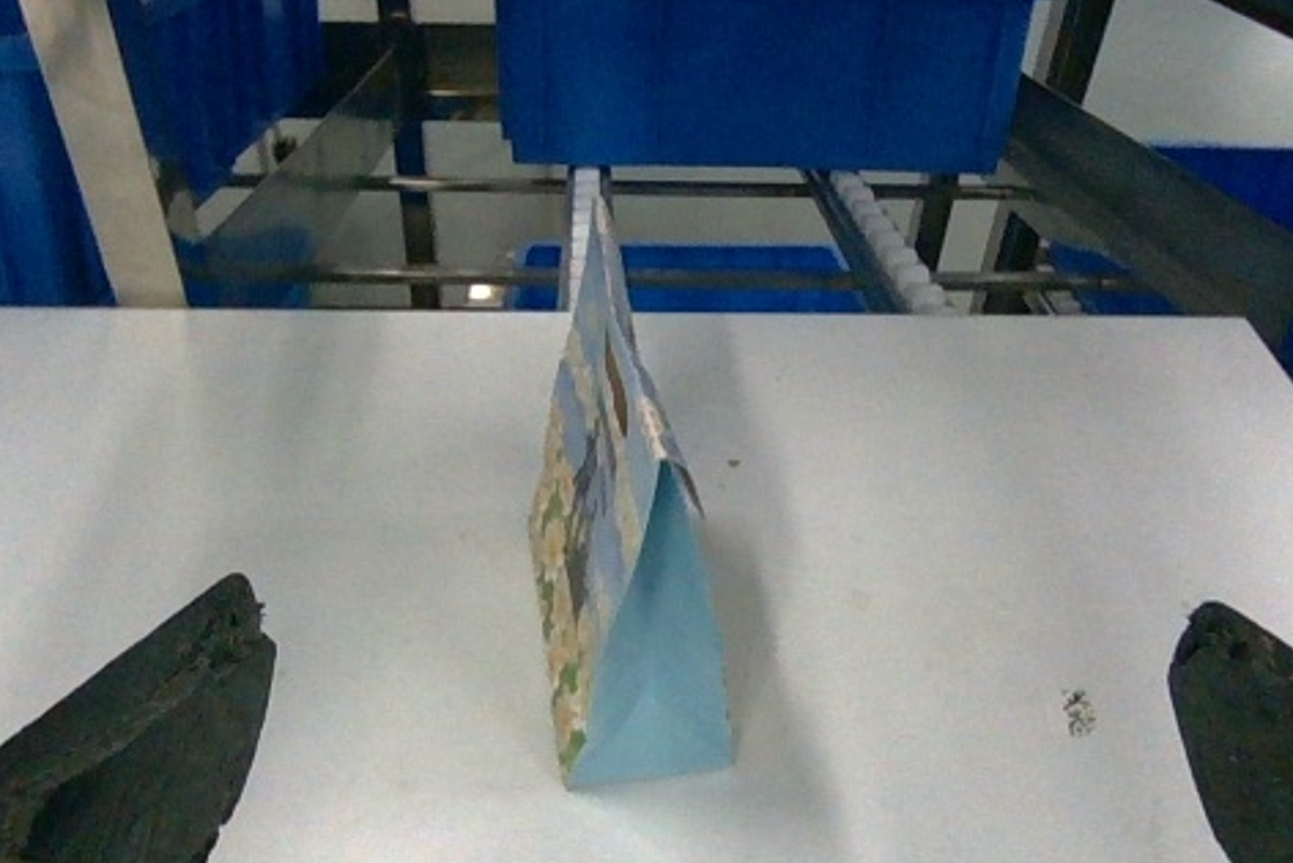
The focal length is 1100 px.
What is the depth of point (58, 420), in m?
0.49
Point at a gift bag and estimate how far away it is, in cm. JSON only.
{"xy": [634, 639], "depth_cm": 31.3}
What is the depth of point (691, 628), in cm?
31.4
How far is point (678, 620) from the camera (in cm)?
31.2
